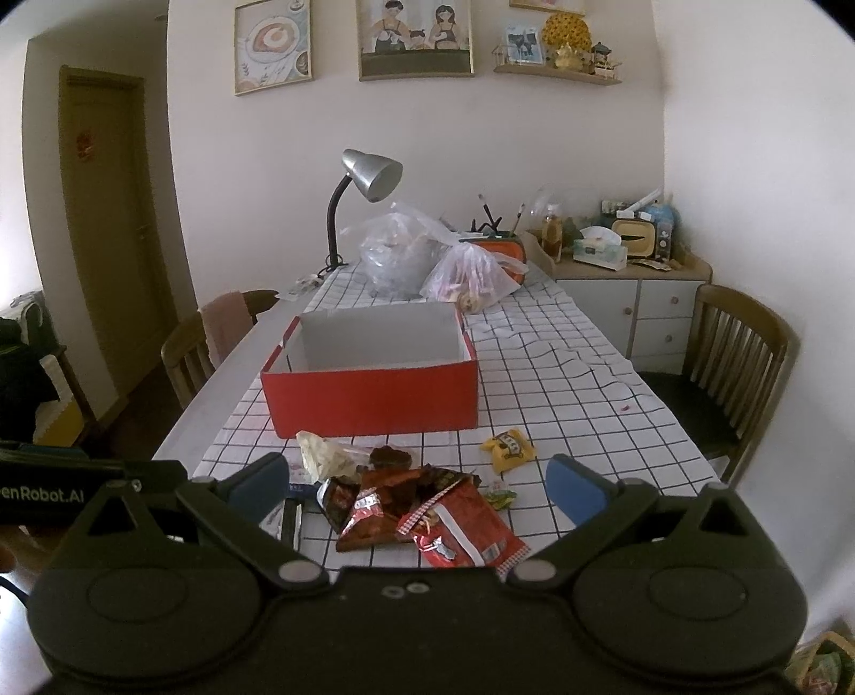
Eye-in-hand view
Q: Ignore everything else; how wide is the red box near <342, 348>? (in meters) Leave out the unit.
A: 0.271
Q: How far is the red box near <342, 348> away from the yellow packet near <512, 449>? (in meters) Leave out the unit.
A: 0.360
